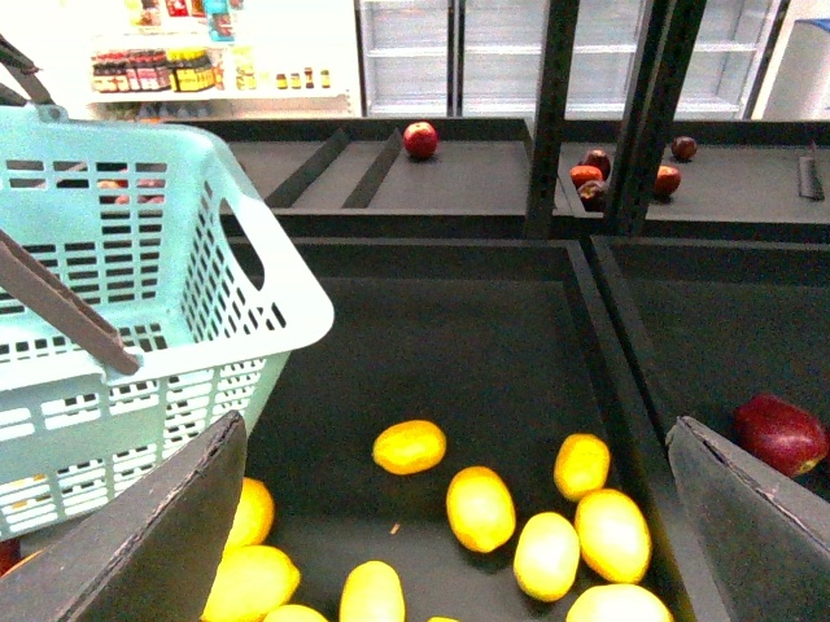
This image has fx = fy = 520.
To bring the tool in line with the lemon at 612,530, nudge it right.
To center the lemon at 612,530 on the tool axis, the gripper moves 17.0 cm right and 33.1 cm down.
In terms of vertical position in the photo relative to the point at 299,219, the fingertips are further down.
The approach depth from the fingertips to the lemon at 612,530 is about 23.1 cm.
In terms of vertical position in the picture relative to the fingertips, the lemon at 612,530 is further down.
